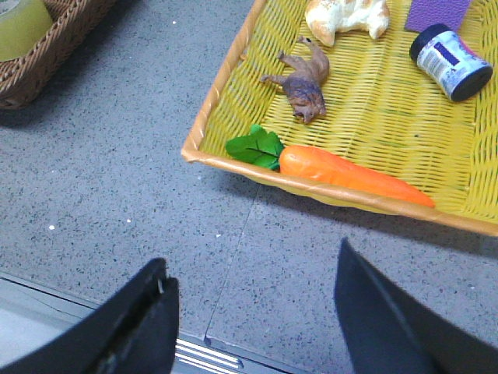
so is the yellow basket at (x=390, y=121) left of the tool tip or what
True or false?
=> false
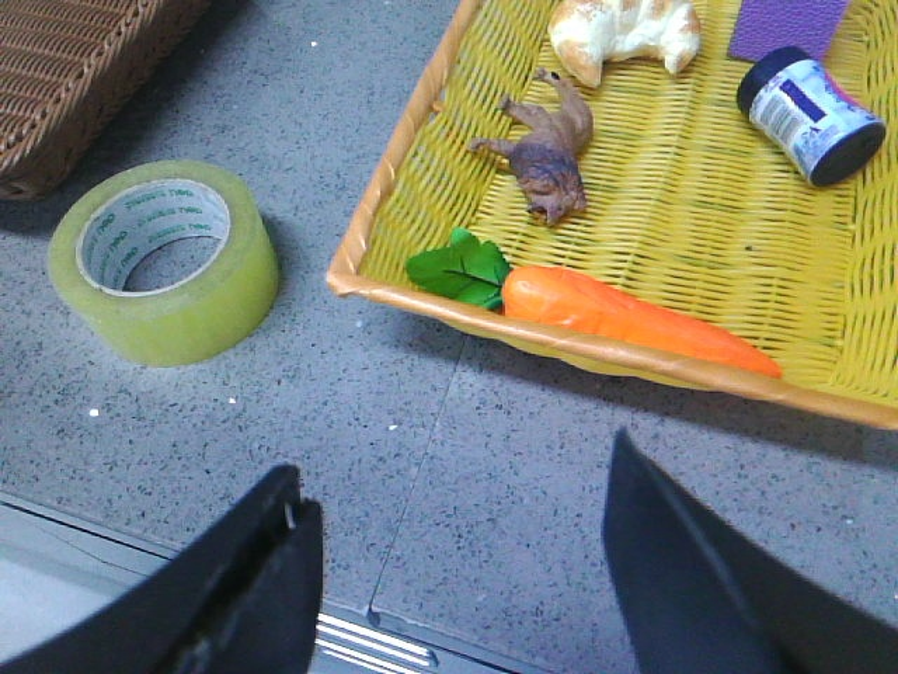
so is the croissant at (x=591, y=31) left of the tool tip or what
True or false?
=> false
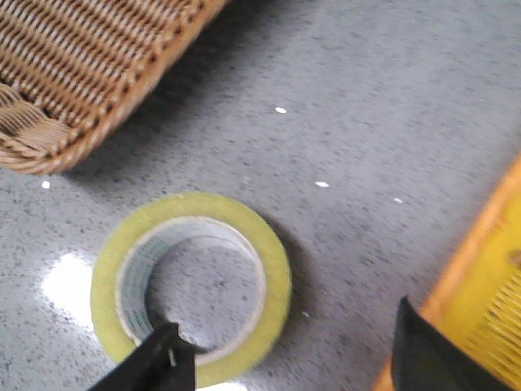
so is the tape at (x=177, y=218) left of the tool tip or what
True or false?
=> true
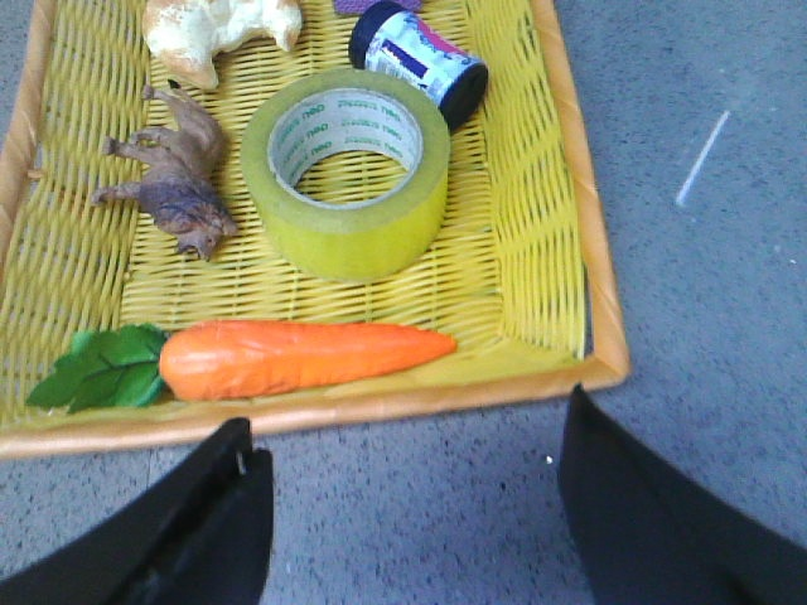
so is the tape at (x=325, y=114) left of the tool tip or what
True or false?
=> true
